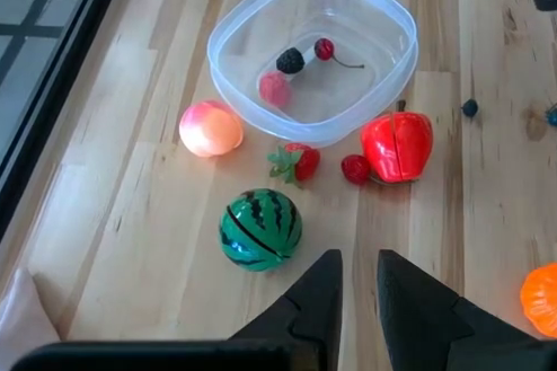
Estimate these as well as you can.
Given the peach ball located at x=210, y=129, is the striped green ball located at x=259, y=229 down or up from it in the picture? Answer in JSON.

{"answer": "down"}

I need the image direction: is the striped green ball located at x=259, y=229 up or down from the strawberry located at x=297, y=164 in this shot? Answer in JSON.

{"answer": "down"}

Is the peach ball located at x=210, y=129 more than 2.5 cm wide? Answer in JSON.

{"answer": true}

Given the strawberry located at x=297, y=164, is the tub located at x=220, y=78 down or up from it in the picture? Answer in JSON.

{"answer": "up"}

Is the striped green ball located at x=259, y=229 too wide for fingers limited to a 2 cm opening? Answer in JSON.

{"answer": true}

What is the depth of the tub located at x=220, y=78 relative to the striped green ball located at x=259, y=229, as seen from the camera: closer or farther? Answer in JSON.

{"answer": "farther"}

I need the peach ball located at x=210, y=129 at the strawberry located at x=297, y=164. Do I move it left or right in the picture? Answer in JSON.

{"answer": "right"}

